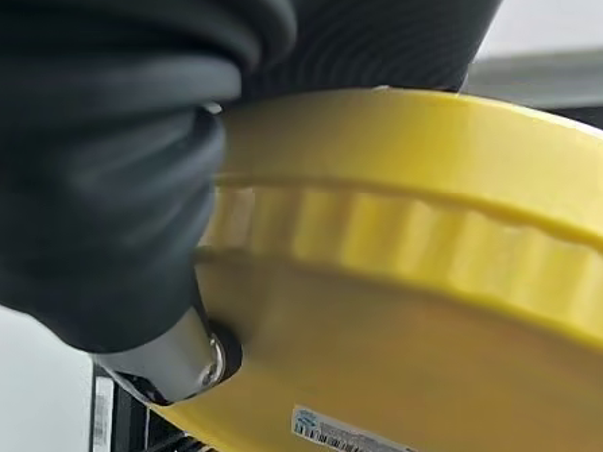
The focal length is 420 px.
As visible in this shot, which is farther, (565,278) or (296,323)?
(296,323)

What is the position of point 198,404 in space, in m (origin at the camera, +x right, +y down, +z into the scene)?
(-0.041, 0.071, 0.165)

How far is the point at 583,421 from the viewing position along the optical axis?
0.091 metres

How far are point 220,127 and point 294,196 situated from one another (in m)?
0.016

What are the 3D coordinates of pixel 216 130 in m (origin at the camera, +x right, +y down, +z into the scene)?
(-0.013, -0.014, 0.067)

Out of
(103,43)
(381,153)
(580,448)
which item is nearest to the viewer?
(103,43)

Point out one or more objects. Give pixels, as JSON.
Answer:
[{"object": "yellow fluted dish", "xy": [487, 378]}]

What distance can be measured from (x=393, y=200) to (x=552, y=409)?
68 mm

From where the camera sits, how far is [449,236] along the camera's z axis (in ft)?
0.210

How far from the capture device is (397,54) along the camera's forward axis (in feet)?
0.264

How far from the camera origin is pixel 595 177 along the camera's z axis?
0.064 m

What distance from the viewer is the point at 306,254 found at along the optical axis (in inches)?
2.76

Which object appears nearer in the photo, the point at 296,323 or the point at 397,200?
the point at 397,200

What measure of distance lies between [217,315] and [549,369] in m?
0.078

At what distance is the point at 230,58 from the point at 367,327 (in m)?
0.060

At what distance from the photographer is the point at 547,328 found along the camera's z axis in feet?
0.196

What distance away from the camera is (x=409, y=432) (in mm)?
134

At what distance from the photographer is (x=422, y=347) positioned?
0.090m
